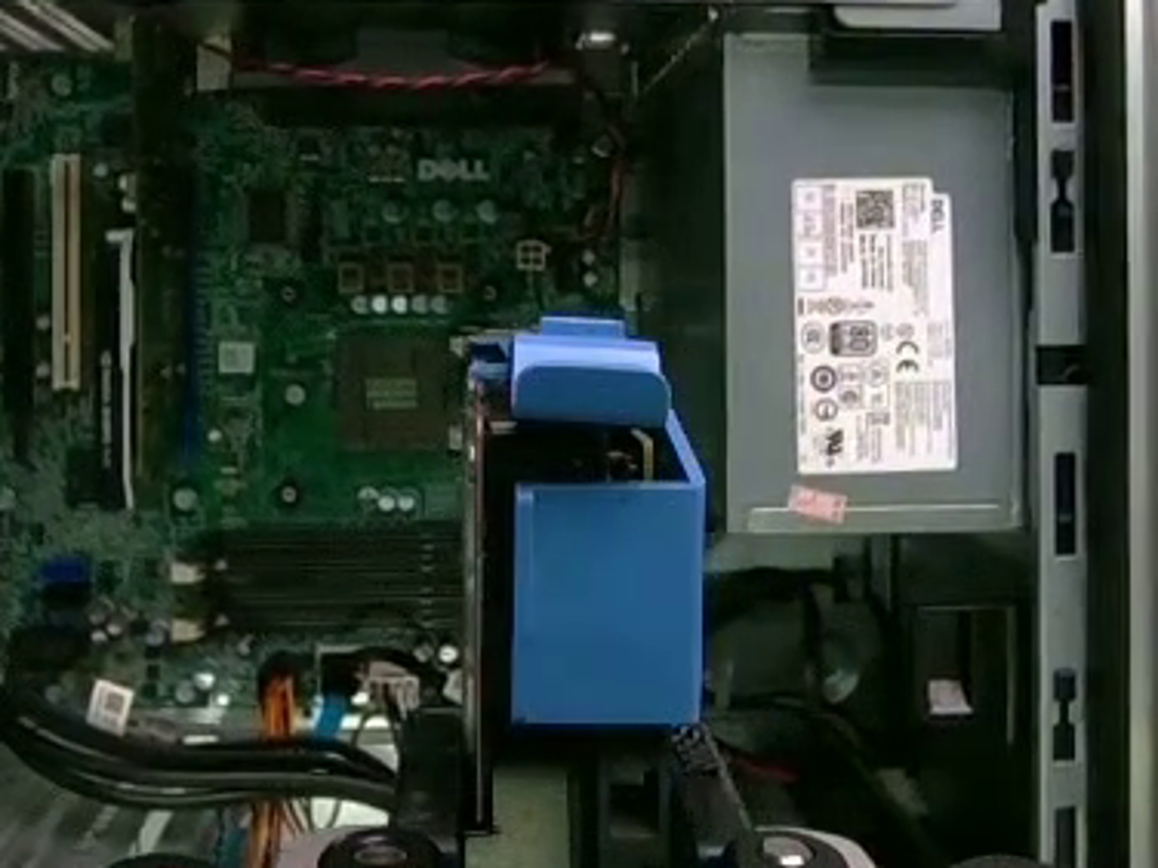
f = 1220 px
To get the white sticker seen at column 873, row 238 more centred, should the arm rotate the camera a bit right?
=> yes
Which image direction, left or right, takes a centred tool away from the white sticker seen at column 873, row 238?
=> left
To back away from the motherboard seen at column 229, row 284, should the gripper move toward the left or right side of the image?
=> right
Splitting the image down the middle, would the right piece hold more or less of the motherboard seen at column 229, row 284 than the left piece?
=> less
